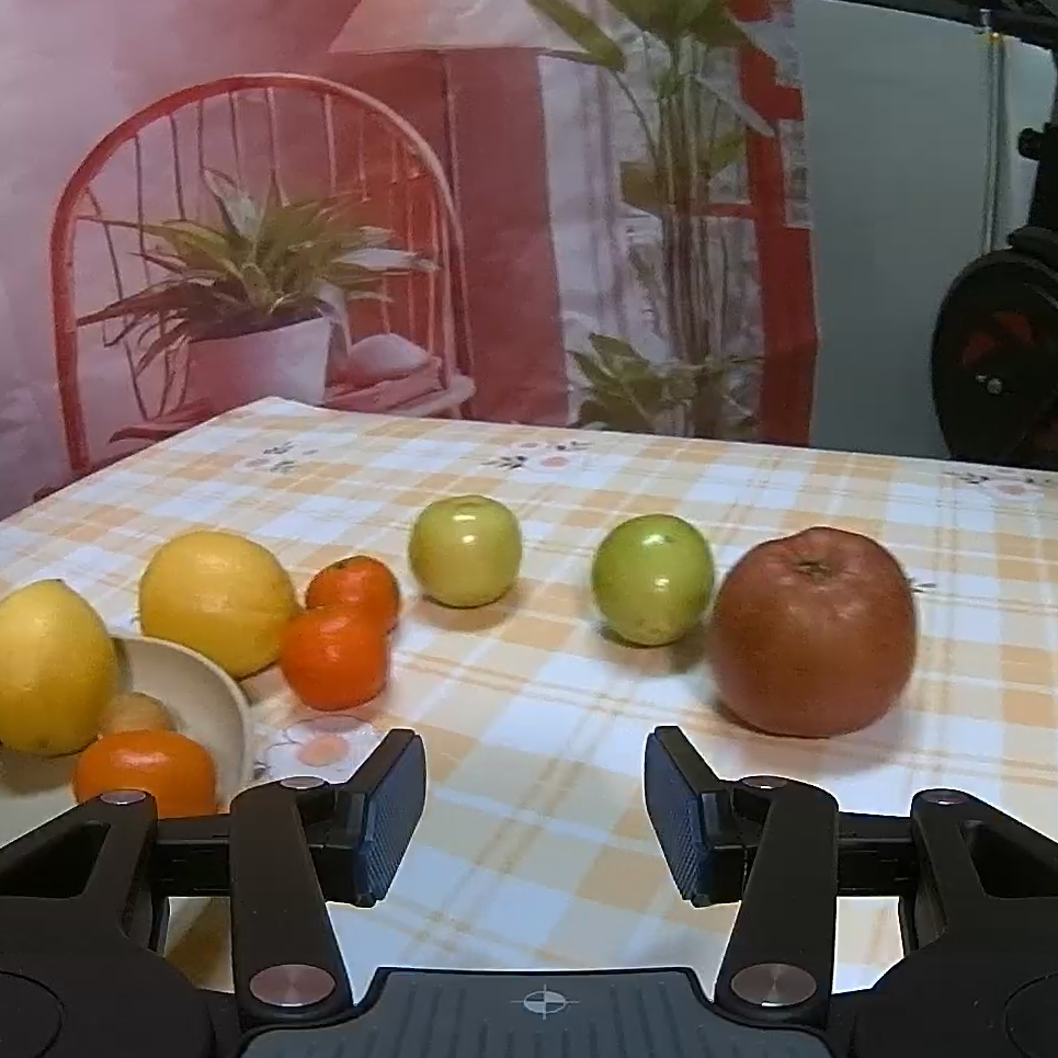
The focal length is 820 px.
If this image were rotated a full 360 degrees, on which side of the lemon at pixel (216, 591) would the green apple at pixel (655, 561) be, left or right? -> right
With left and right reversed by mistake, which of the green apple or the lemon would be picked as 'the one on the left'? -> the green apple
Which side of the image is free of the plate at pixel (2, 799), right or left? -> right
